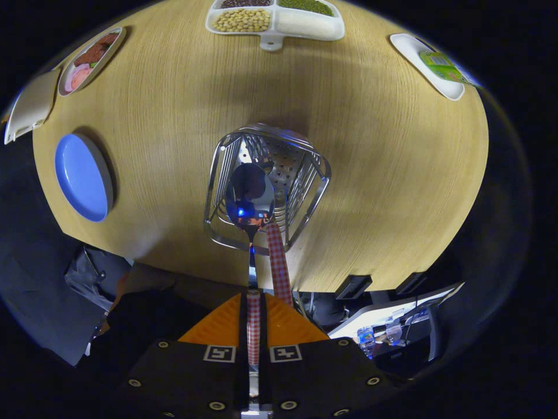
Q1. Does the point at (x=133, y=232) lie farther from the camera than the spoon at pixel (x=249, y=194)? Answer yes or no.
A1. Yes

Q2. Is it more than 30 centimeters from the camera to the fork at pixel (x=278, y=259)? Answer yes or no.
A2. No

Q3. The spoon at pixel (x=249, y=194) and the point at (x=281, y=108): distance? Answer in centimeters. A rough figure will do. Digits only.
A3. 12

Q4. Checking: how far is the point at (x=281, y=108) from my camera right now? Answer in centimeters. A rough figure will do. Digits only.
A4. 17

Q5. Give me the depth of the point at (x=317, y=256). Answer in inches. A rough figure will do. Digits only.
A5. 12

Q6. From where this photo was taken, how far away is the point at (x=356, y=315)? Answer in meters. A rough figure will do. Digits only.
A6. 0.39

